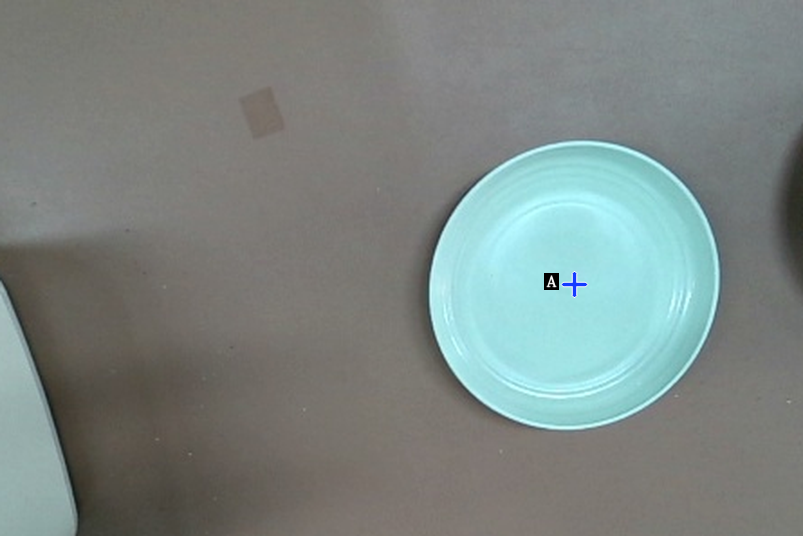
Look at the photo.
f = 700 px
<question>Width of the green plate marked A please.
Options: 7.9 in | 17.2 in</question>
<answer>7.9 in</answer>
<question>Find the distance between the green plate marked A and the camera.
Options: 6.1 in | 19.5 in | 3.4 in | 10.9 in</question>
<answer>19.5 in</answer>
